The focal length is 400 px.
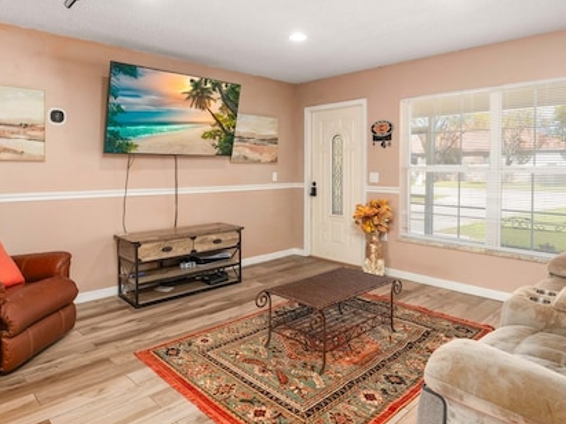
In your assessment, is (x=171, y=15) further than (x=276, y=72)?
No

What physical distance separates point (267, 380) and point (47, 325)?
5.03 ft

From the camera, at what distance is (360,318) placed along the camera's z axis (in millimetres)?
3360

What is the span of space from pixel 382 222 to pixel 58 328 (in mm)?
3339

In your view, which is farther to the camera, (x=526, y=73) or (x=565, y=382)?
(x=526, y=73)

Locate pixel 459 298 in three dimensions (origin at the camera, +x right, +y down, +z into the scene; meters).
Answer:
(1.72, 0.83, 4.00)

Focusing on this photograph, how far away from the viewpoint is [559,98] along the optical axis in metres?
3.52

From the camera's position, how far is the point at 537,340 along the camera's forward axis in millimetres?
2050

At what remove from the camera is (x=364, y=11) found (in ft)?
9.74

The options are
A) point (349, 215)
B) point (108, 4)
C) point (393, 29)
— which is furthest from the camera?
point (349, 215)

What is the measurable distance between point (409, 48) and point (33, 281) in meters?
3.93

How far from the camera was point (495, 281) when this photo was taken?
13.1ft

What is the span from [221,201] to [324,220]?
1502mm

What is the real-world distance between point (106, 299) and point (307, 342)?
2.13 m

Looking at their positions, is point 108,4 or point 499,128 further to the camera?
point 499,128

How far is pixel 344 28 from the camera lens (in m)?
3.34

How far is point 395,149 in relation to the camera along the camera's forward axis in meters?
4.63

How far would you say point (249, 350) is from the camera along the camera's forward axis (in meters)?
2.86

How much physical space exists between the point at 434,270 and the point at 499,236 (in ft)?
2.47

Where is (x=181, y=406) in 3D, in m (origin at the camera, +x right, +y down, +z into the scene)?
(-0.55, 1.04, 2.24)

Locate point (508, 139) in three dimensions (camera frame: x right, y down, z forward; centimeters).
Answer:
(220, -71, 387)

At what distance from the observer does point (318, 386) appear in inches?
95.3

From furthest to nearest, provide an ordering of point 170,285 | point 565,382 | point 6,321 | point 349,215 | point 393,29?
point 349,215
point 170,285
point 393,29
point 6,321
point 565,382
